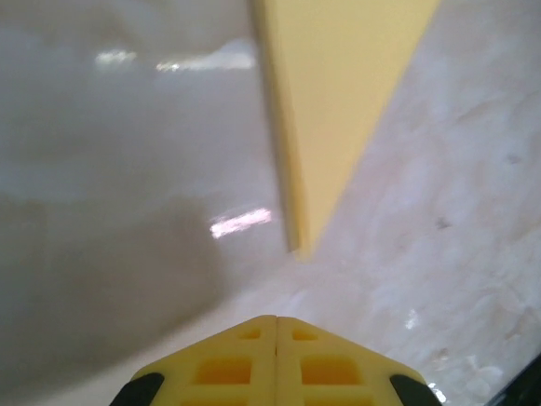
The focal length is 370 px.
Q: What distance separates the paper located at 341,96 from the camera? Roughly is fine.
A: 101 mm
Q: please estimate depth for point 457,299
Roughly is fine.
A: 191 mm
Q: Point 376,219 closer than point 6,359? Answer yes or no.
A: no
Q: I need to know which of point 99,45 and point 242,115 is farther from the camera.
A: point 242,115
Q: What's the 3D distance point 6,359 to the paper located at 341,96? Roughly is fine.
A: 100 mm
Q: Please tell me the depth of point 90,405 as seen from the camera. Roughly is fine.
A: 91 mm
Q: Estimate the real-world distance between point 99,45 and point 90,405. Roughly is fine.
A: 84 mm
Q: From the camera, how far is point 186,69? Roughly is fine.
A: 76 mm
